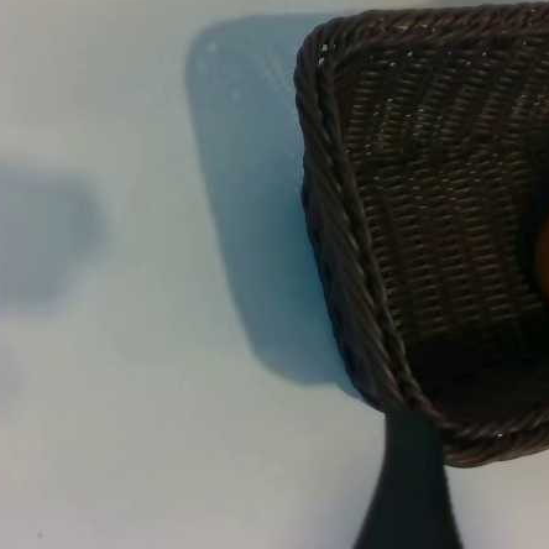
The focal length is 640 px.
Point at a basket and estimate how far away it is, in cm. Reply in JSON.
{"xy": [335, 203], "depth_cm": 29.3}
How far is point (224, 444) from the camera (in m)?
0.348
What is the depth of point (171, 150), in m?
0.372
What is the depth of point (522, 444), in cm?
26.7
